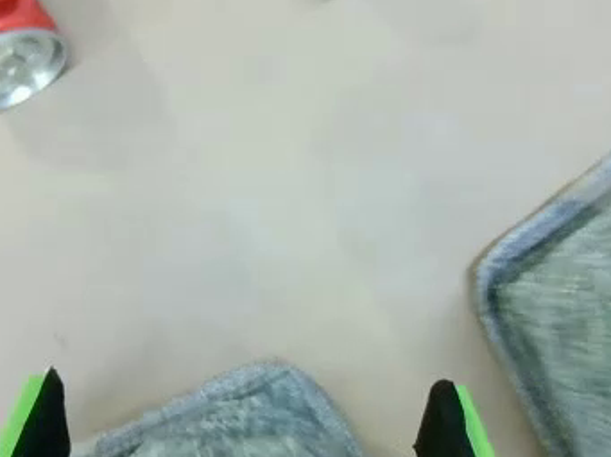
how far away is the point at (x=436, y=334) from the point at (x=350, y=289)
(1) 4 cm (2) 7 cm
(1)
how far away is the point at (x=111, y=343) from the point at (x=355, y=341)
(1) 42 cm (2) 5 cm (3) 10 cm (4) 20 cm
(3)
how far away is the point at (x=352, y=353) from the point at (x=572, y=68)
(1) 15 cm (2) 27 cm (3) 8 cm
(1)
How far into the scene is the point at (x=183, y=103), counting from the camera?
(1) 48 cm (2) 25 cm
(2)
What distance is the point at (x=436, y=334) from the camera at?
(1) 7 cm (2) 16 cm (3) 25 cm (4) 11 cm
(3)
Estimate the distance from the camera to the point at (x=355, y=341).
(1) 25 cm (2) 68 cm (3) 41 cm (4) 15 cm
(1)
Check whether the distance from the camera to the point at (x=572, y=68) is below 10 cm.
(1) No (2) Yes
(1)
